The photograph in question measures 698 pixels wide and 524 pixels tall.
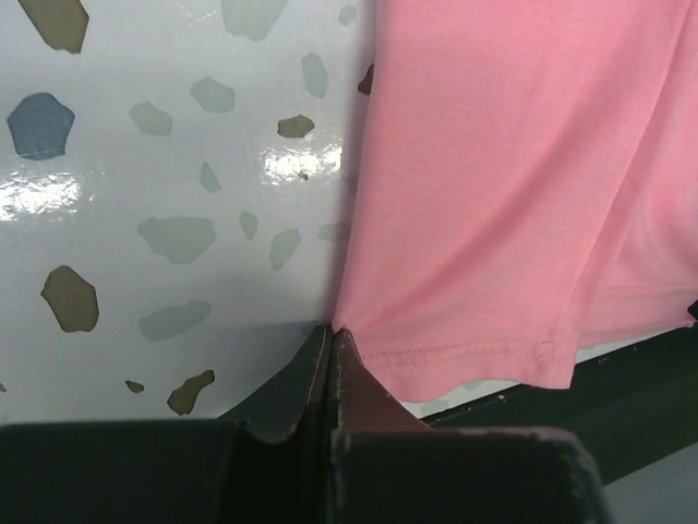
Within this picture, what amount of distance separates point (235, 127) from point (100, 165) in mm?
35

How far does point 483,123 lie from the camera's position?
14.2 centimetres

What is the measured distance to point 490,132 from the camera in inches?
5.68

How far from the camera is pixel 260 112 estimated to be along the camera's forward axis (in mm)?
114

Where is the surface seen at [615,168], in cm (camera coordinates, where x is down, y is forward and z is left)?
(-3.8, 16.5, -10.2)

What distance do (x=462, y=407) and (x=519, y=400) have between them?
34 millimetres

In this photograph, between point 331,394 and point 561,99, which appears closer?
point 331,394

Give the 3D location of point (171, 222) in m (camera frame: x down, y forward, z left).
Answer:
(-0.012, 0.117, 0.051)

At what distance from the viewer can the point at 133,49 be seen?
98 millimetres

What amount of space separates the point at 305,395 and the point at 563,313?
0.144m

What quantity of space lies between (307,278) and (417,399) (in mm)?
76

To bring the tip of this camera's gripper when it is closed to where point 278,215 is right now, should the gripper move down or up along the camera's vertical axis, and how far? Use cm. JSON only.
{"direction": "up", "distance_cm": 3.9}

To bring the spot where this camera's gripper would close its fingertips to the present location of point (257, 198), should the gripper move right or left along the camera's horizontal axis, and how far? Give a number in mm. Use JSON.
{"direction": "left", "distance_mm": 20}

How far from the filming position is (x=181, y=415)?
0.470ft

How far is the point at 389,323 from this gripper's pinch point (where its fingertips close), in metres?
0.024

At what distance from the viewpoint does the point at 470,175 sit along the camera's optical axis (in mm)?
148

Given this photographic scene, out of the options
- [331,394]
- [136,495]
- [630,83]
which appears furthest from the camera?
[630,83]

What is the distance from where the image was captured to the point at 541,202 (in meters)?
0.161

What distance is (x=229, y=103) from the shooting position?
0.110 meters

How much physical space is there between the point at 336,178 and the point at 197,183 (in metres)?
0.040

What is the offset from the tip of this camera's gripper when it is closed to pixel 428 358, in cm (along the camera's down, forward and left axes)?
(1.4, 2.6, -3.8)

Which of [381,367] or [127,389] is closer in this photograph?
[127,389]

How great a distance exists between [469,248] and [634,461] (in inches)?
9.24

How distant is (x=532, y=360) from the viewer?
0.632 ft

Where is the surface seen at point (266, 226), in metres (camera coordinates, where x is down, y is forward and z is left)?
(-0.012, 0.128, 0.027)

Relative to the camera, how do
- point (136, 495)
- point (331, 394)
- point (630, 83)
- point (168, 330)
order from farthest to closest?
point (630, 83)
point (168, 330)
point (331, 394)
point (136, 495)

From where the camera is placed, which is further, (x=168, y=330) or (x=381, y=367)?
(x=381, y=367)
